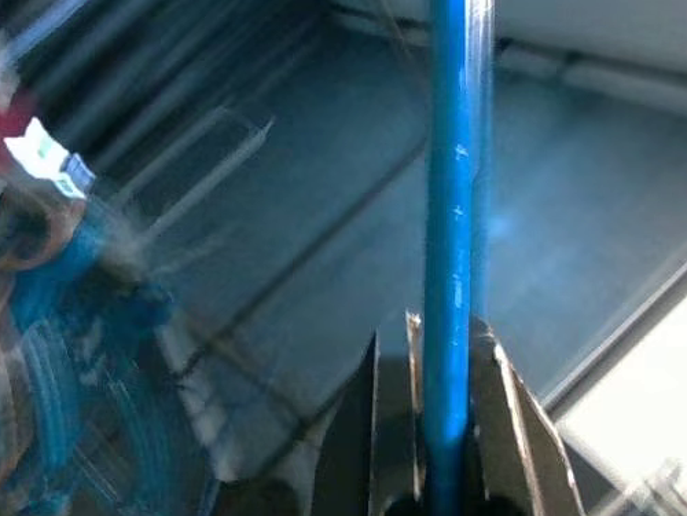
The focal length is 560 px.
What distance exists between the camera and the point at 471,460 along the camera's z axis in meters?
0.07

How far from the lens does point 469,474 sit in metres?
0.07

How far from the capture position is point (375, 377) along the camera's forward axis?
0.08 m

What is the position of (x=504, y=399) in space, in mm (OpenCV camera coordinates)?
(22, 19, 75)

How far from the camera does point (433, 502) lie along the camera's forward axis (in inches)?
2.74

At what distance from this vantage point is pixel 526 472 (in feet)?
0.22

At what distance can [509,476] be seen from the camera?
66 mm

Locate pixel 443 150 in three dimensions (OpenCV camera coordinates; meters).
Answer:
(0.013, -0.014, 0.071)

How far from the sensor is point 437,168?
7.2 cm

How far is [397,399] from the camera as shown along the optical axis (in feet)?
0.25

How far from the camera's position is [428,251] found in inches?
2.96
